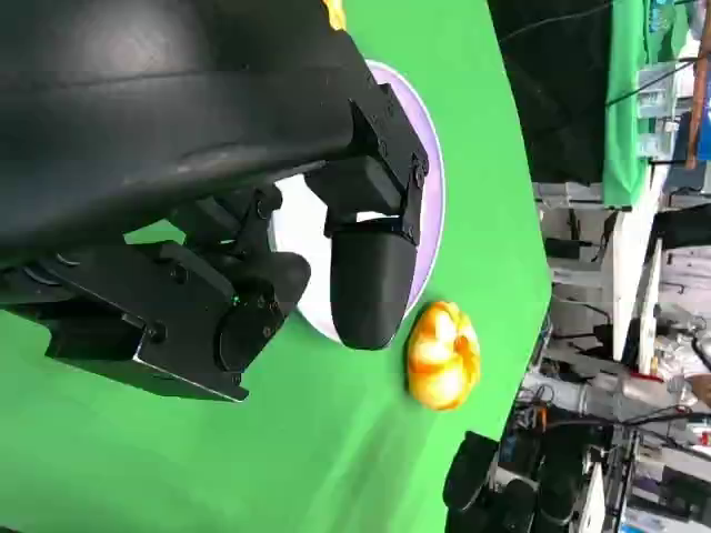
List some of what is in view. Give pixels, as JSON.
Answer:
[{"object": "plate", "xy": [428, 212]}]

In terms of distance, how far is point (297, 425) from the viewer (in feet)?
1.009

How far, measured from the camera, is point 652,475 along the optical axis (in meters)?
3.404

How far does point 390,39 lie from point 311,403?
0.290 m

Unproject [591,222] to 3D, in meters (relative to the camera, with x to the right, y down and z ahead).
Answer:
(1.806, -0.360, 3.417)

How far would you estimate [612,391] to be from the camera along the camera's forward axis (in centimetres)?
303.0

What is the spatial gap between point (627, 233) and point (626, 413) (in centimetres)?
246.1

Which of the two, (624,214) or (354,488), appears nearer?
(354,488)

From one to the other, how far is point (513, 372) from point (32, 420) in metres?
0.627

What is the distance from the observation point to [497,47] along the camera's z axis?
511 mm

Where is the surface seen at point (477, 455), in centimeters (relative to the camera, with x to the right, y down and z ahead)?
(8.2, 13.4, 31.1)

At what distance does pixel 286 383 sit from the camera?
0.296m

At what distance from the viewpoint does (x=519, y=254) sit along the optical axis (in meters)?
0.640

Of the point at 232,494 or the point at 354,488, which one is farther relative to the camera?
the point at 354,488

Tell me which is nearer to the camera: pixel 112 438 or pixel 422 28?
pixel 112 438

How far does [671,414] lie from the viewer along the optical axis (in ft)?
9.419

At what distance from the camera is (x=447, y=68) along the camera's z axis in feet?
1.386

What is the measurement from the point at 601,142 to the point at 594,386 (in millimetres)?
2736
